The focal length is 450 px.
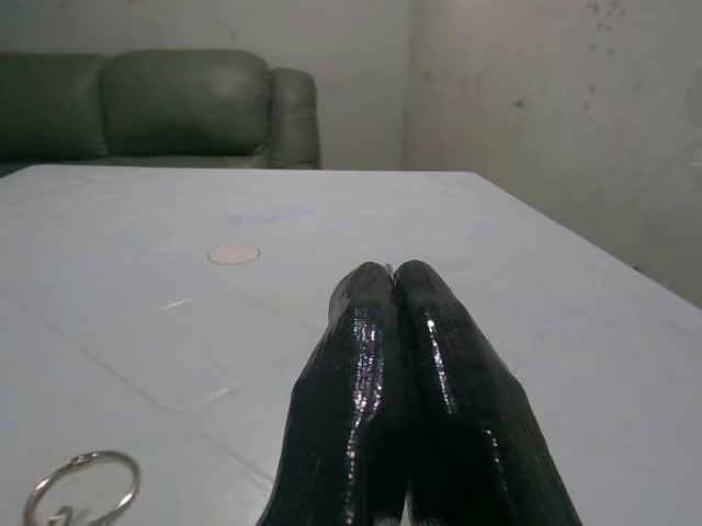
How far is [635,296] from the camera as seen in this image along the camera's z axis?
1.251 feet

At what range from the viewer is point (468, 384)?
0.063 meters

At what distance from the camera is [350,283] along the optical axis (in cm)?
8.8

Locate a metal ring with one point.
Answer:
[82, 487]

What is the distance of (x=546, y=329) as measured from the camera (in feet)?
1.079

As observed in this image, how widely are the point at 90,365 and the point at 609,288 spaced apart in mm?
407

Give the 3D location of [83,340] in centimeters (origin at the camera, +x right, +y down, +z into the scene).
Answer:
(-18.0, 5.6, 30.2)

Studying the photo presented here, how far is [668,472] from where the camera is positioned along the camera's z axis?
21.0 cm

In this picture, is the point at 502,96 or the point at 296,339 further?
the point at 502,96

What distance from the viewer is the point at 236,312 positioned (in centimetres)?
34.0

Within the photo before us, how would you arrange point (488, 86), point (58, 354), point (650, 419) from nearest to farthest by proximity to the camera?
point (650, 419)
point (58, 354)
point (488, 86)

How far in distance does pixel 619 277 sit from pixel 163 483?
40.3cm

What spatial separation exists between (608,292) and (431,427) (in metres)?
0.387

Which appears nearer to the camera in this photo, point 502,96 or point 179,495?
point 179,495

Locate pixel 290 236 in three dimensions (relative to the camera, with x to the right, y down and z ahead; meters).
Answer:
(-0.066, -0.023, 0.492)

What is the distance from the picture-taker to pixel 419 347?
7.0cm

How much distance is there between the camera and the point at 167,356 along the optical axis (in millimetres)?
287

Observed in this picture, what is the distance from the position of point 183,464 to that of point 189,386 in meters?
0.060
